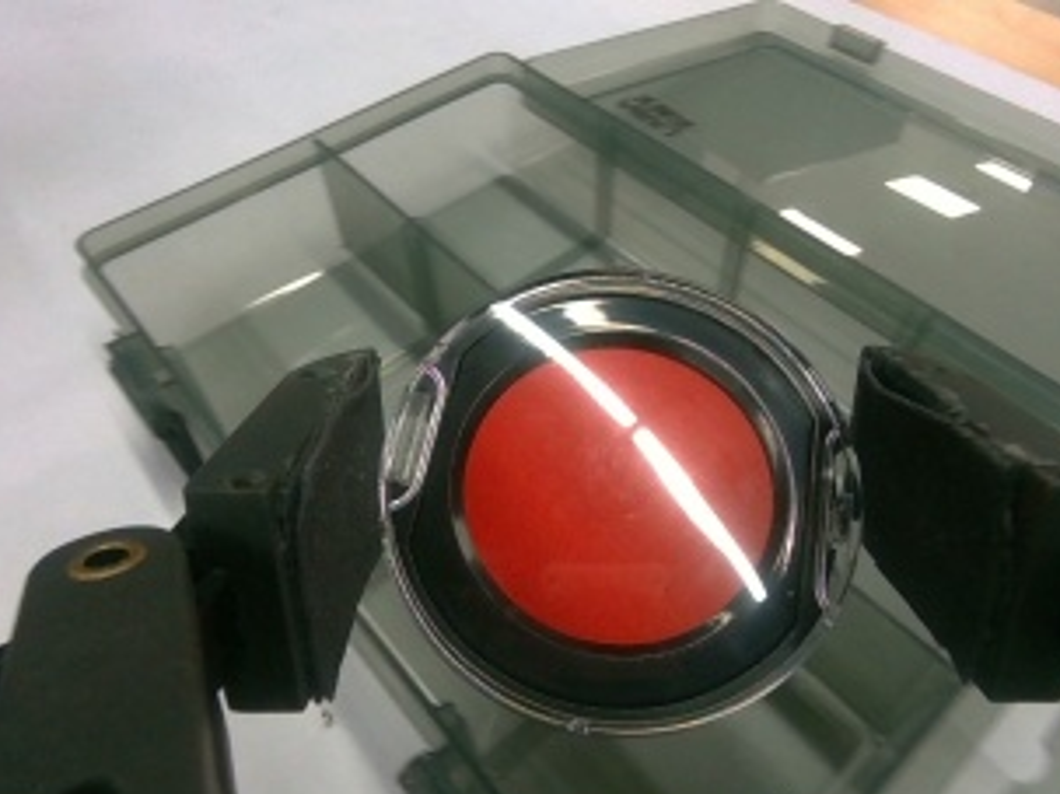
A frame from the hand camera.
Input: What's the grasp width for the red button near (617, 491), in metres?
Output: 0.037
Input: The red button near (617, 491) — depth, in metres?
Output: 0.090
